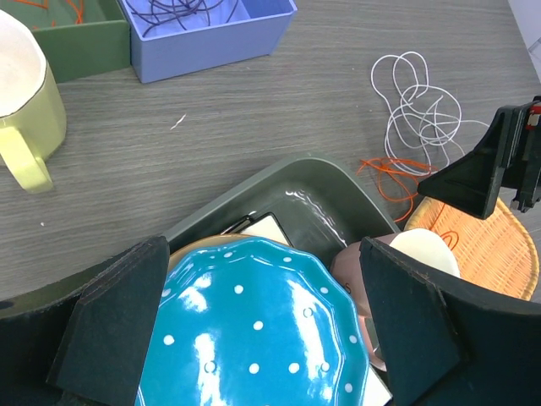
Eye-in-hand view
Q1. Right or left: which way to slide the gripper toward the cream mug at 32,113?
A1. left

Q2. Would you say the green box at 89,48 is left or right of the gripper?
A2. left

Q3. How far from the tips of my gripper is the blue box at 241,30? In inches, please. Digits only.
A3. 10.6

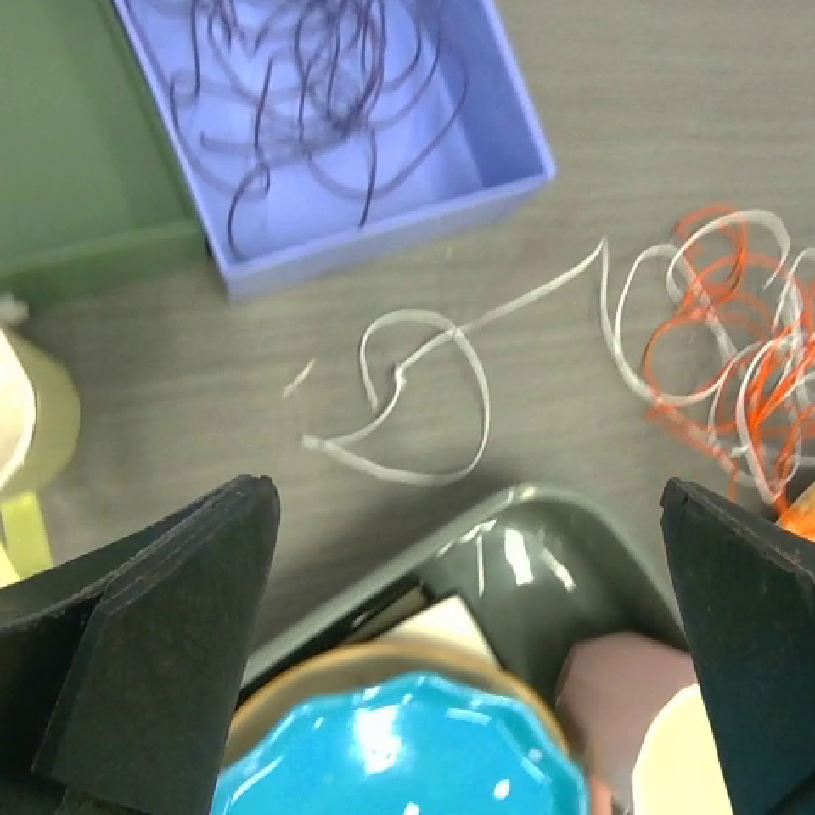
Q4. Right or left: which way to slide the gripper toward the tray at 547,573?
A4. right

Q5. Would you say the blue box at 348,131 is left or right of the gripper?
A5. left

